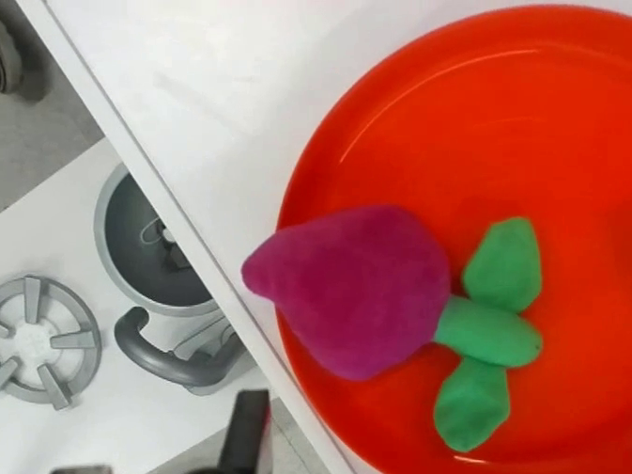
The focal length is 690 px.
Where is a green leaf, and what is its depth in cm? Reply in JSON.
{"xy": [501, 274], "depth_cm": 25.6}
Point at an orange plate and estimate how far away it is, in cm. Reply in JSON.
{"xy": [551, 116], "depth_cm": 25.1}
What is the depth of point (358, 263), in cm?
23.5
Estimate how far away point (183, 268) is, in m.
0.725
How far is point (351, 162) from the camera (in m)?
0.263
